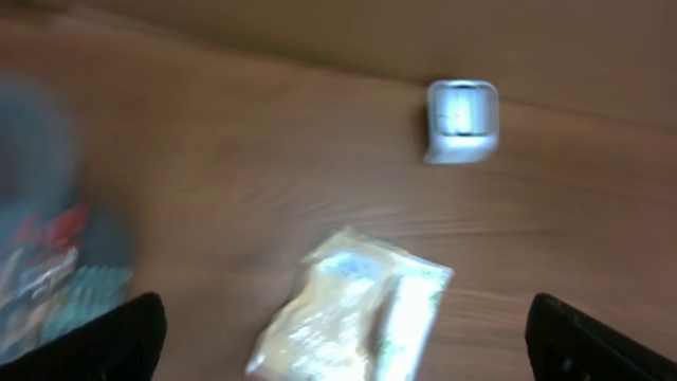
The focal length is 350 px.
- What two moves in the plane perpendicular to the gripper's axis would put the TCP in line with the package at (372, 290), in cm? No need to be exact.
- 5 centimetres to the right / 28 centimetres down.
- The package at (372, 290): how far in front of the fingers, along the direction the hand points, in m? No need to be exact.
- ~0.31 metres.
